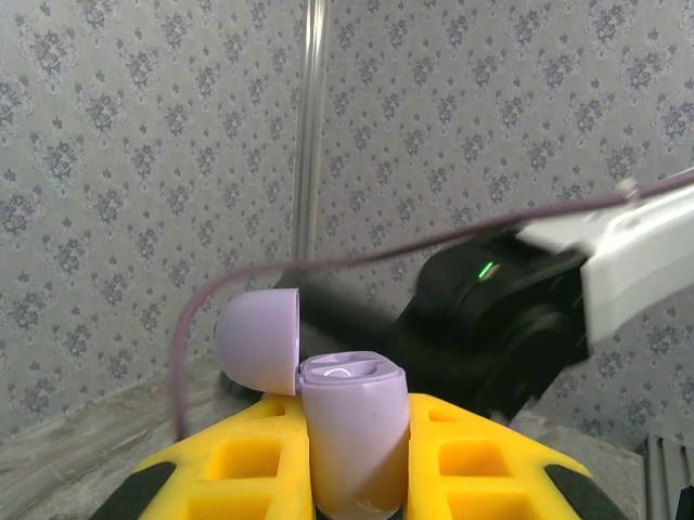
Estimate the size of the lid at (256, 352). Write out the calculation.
Actual span ≈ 1.9 cm
Edges: (256, 290), (256, 389)
Span in pixels = 389 − 290 = 99 px
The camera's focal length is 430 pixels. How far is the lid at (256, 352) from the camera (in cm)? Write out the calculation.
Depth = focal length × actual span ÷ span in pixels = 430 × 1.9 ÷ 99 = 8.3 cm
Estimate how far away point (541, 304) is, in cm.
19.4
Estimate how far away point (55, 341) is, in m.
0.596
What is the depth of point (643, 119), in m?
0.626
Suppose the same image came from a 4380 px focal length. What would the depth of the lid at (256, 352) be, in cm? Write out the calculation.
Depth = focal length × actual span ÷ span in pixels = 4380 × 1.9 ÷ 99 = 84.1 cm
